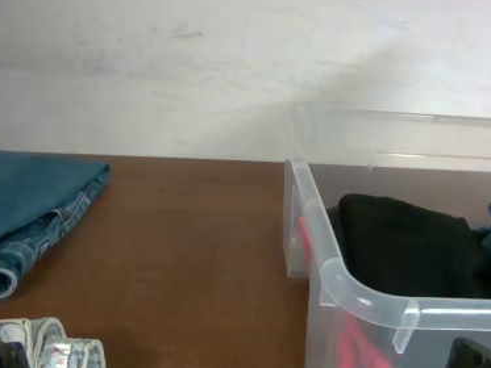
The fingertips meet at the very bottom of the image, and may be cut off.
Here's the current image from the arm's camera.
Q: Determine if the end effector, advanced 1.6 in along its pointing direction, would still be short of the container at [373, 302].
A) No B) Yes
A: B)
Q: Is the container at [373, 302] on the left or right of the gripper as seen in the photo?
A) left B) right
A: B)
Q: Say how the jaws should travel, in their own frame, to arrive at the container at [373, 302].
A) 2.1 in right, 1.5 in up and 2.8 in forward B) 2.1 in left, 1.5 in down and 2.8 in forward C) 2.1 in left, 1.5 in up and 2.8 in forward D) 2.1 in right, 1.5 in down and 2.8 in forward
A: D)
